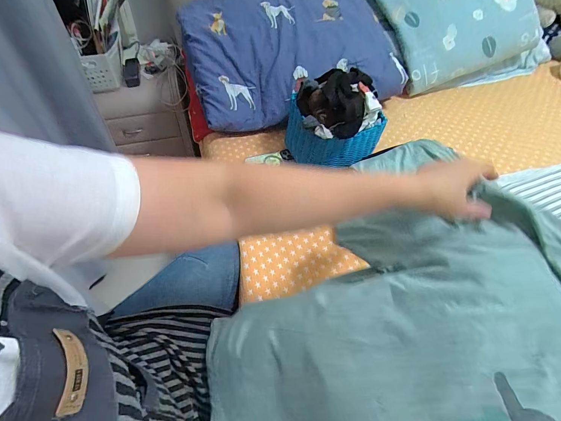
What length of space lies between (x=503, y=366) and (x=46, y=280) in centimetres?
44.7

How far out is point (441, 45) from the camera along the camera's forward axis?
40.73 inches

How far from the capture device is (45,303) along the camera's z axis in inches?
8.57

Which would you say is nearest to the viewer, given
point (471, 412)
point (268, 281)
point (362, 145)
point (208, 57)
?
point (471, 412)

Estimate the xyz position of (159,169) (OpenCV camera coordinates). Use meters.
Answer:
(-0.113, -0.038, 0.269)

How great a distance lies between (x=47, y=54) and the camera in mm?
953

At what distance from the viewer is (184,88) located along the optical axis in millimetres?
1260

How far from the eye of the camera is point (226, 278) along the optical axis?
0.64 m

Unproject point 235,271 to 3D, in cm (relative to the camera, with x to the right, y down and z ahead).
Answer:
(-10.4, 13.3, 66.5)

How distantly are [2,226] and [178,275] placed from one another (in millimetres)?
438

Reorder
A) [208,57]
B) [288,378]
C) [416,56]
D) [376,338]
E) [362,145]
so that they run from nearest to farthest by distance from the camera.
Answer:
1. [376,338]
2. [288,378]
3. [362,145]
4. [208,57]
5. [416,56]

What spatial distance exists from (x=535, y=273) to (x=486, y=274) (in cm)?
4.7

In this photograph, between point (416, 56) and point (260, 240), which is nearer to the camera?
point (260, 240)

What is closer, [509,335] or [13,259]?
[13,259]

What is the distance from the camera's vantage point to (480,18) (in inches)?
41.25

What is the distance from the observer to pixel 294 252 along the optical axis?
2.365ft

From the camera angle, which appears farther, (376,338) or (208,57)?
(208,57)

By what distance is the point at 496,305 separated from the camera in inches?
14.80

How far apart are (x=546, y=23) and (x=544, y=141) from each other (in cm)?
72.2

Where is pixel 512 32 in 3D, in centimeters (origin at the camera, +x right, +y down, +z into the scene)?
(78.1, -60.7, 108.5)

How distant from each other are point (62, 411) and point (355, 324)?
340 mm

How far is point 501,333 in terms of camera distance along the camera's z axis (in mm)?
363

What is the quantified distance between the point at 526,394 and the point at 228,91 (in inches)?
35.64
